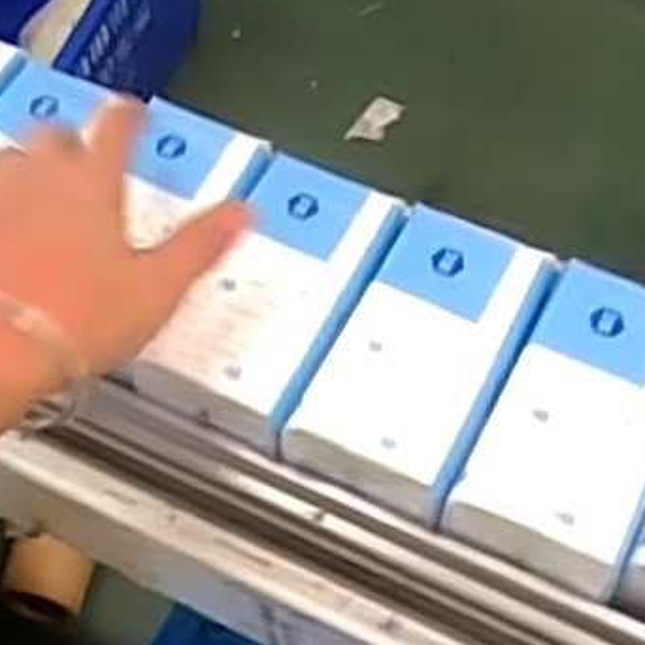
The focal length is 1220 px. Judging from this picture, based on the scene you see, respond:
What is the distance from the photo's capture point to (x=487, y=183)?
70.68 inches

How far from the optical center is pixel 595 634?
48.8cm

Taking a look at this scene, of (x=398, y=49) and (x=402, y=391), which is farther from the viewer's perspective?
(x=398, y=49)

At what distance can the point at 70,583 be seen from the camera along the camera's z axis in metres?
1.335

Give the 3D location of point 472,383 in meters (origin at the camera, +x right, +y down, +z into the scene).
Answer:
(0.057, 0.023, 0.475)

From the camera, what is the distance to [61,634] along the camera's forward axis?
137.4cm

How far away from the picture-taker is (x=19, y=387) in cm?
38.3

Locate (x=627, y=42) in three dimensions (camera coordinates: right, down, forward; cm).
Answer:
(51.4, -47.4, 210.1)

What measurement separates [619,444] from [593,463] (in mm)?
13

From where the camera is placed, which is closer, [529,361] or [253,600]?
[529,361]

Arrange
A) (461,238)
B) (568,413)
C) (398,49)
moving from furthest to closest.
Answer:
(398,49) > (461,238) > (568,413)

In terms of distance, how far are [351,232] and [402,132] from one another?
1397 millimetres

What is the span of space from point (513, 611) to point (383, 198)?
0.178 metres

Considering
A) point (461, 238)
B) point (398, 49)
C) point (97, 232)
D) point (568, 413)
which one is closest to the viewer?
point (97, 232)

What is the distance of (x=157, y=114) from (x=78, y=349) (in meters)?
0.177

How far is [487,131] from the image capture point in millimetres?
1909

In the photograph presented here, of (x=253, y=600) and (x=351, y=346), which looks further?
(x=253, y=600)

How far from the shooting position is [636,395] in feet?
1.554

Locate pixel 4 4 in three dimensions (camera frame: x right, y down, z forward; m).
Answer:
(-0.523, -0.524, 1.972)

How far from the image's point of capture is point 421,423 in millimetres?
464

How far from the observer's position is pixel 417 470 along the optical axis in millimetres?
457

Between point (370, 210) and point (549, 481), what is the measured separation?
0.462 feet

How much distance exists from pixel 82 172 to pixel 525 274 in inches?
7.26
